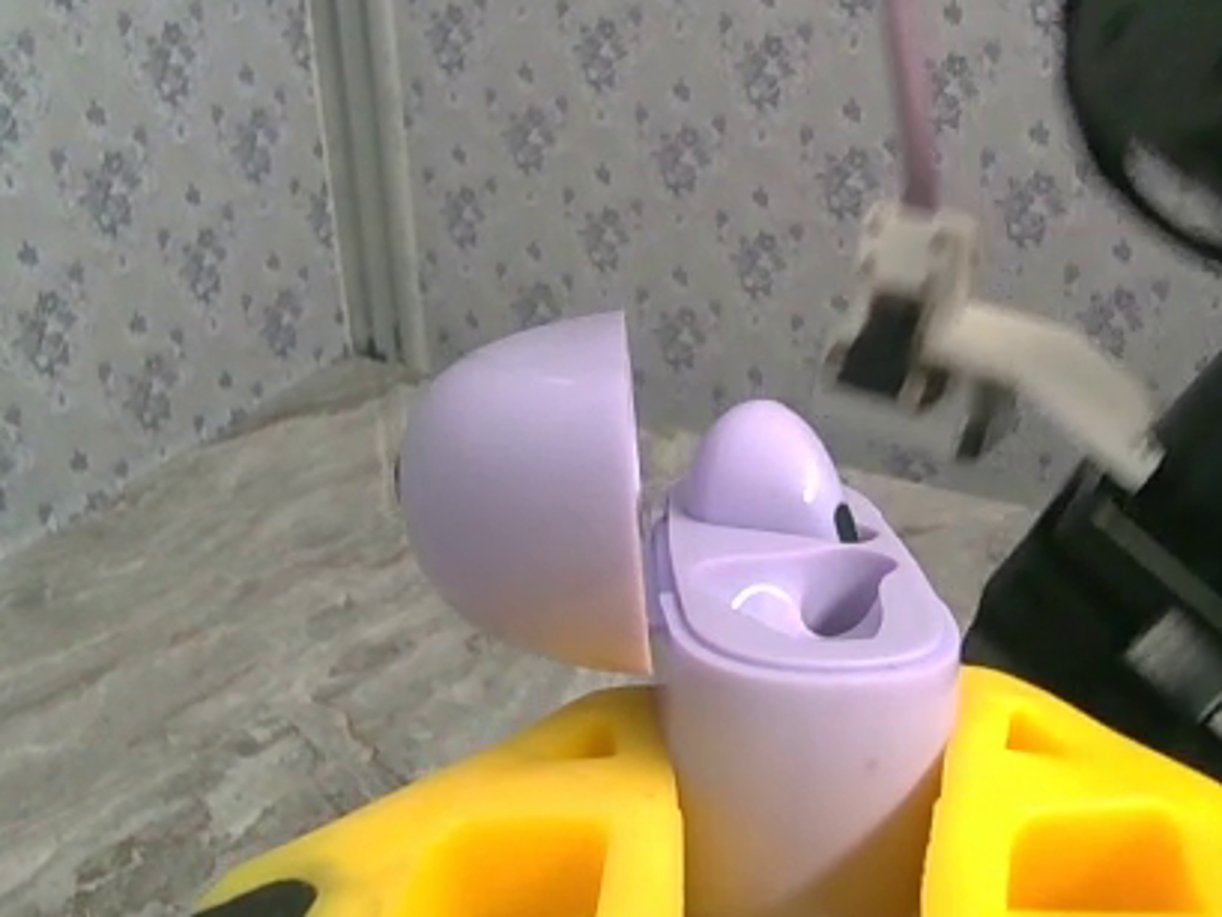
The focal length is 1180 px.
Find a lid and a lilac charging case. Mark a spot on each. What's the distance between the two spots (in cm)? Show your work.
Lid: at (521, 437), depth ≈ 7.5 cm
Lilac charging case: at (841, 745), depth ≈ 7.2 cm
Offset in the image plane ≈ 2.8 cm
Depth offset = 7.5 - 7.2 = 0.3 cm
Straight-line distance = √(offset in the image plane² + depth offset²) = √(2.8² + 0.3²) = 2.8 cm
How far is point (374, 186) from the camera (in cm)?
85.6
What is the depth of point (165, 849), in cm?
45.5
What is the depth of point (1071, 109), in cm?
19.3
